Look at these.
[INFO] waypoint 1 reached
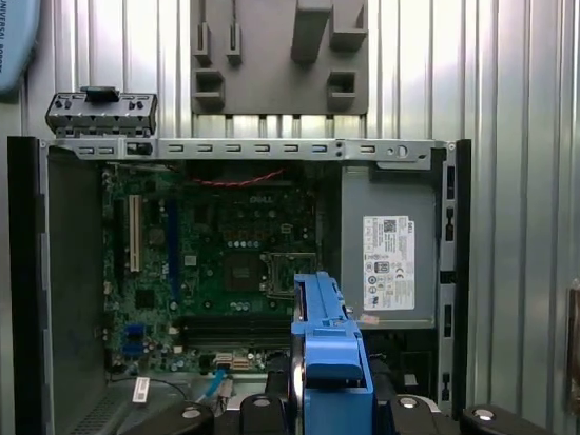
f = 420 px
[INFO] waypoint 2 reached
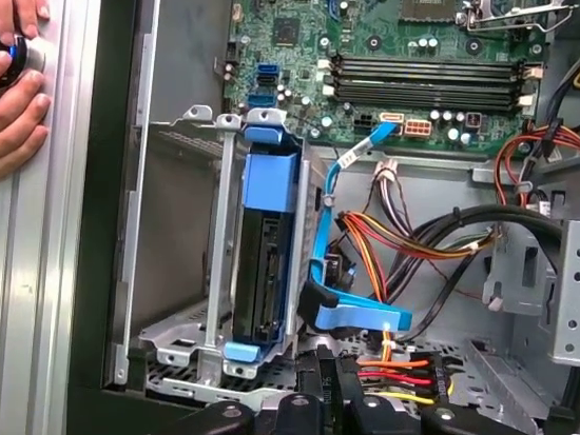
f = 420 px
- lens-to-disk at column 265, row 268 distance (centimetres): 20.4
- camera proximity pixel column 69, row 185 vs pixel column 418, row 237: pixel column 418, row 237
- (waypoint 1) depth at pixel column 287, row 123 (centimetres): 48.9
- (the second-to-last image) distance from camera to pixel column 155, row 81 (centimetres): 48.7
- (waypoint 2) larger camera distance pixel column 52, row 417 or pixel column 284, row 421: pixel column 52, row 417
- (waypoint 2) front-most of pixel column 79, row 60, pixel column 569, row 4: pixel column 569, row 4
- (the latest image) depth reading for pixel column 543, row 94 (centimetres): 30.7
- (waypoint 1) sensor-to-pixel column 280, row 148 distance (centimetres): 32.1
